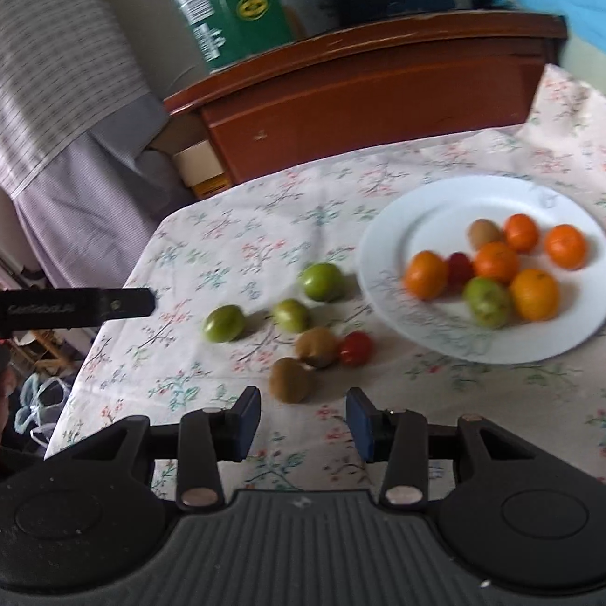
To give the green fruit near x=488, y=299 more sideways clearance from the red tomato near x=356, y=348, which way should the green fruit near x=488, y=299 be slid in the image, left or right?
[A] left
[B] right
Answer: [B] right
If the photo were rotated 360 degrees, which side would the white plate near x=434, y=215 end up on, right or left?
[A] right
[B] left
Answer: [A] right
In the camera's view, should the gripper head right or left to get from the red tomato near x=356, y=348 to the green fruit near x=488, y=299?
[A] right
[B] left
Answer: [A] right
